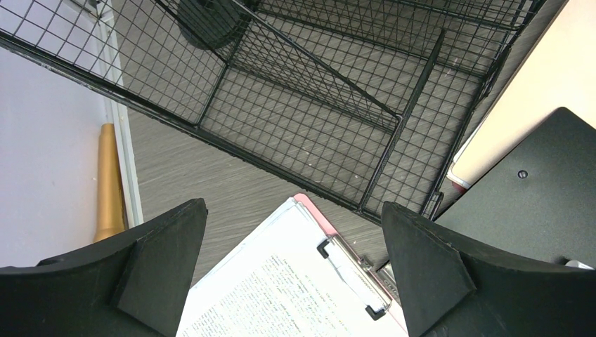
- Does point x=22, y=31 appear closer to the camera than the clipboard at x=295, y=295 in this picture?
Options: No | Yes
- No
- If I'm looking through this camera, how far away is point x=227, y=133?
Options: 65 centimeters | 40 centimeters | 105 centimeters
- 40 centimeters
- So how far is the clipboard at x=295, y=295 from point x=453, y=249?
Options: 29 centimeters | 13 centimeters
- 29 centimeters
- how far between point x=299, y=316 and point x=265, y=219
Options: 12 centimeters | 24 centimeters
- 12 centimeters
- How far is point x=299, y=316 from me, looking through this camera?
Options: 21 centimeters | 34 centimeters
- 34 centimeters
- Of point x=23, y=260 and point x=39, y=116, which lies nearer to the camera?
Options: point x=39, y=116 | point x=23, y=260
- point x=23, y=260
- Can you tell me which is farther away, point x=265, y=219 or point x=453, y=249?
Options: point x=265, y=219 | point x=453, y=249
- point x=265, y=219
